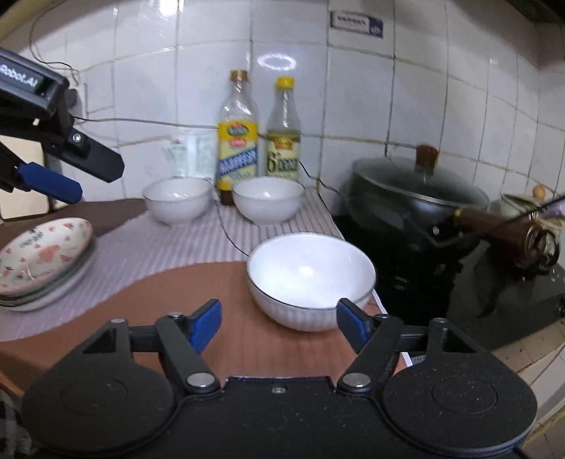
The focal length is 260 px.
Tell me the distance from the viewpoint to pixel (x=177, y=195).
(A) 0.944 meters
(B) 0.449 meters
B
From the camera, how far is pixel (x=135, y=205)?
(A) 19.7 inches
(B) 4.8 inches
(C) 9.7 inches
A
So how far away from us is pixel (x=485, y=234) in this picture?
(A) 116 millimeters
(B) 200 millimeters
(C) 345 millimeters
B
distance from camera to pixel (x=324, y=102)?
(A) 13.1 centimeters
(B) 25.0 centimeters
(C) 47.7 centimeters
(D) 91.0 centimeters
C
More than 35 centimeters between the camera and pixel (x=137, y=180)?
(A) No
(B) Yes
B
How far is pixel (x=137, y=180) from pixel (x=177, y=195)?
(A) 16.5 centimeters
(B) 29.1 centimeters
A
